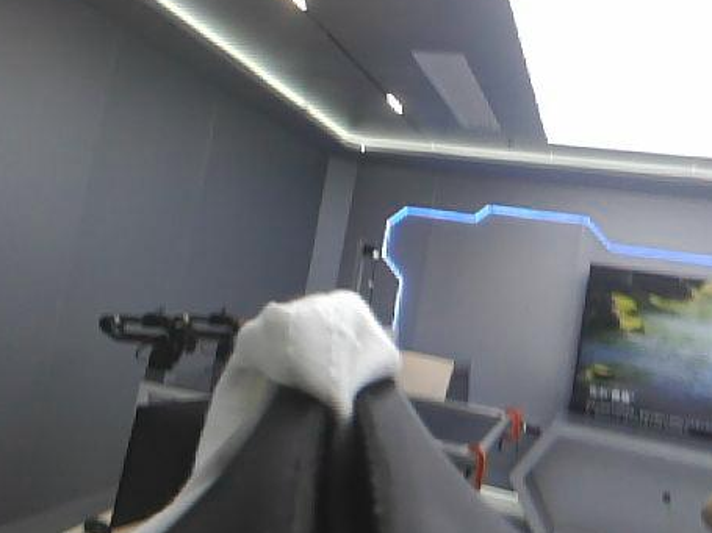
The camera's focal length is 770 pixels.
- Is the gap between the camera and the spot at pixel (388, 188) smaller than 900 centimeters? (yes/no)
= Yes.
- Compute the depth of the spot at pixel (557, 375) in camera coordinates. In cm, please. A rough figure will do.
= 324
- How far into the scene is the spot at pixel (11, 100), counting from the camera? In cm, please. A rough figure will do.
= 203
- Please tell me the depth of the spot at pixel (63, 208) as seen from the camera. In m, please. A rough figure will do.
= 2.28
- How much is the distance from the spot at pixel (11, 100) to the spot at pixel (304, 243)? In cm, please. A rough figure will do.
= 183
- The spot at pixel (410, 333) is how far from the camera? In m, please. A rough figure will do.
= 3.55
